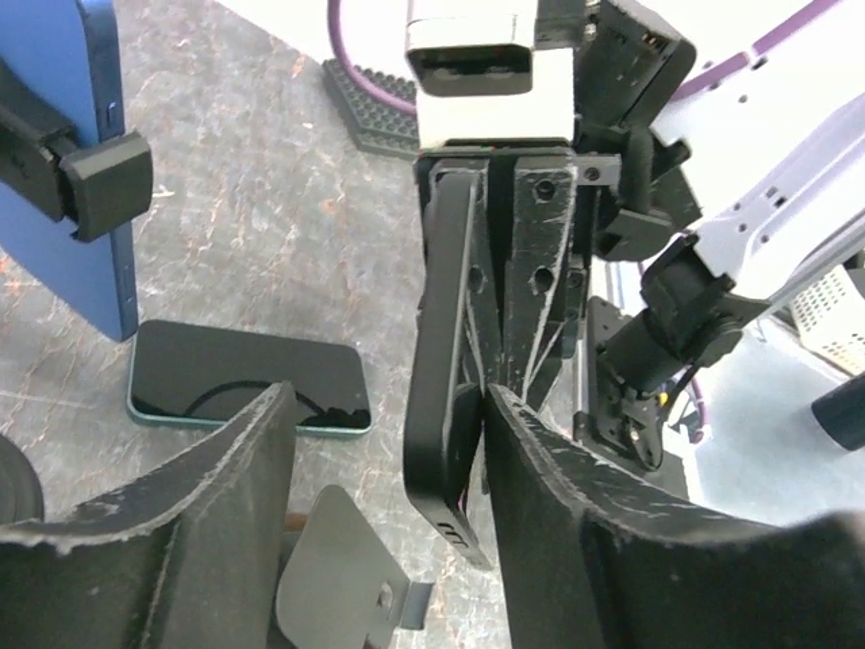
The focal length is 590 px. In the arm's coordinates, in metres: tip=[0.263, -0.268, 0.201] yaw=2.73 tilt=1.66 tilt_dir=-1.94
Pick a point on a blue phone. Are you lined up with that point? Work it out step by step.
Blue phone: pixel (64, 57)
Going straight down, the gripper lands at: (226, 628)
Error right in the picture ≈ -0.097 m
Error up in the picture ≈ 0.048 m
Picture right, in the arm's axes = (cos(yaw), sin(yaw)) = (cos(2.73), sin(2.73)) = (-0.916, 0.400)
Picture up, in the arm's axes = (-sin(yaw), cos(yaw)) = (-0.400, -0.916)
Move = error right * picture right + error up * picture up = -0.097 * (-0.916, 0.400) + 0.048 * (-0.400, -0.916) = (0.070, -0.083) m
Target = tip + move = (0.263, -0.268) + (0.070, -0.083) = (0.333, -0.351) m
Length of the move = sqrt(0.070^2 + (-0.083)^2) = 0.109 m
Lined up (within 0.02 m)? 0.109 >= 0.02, so no
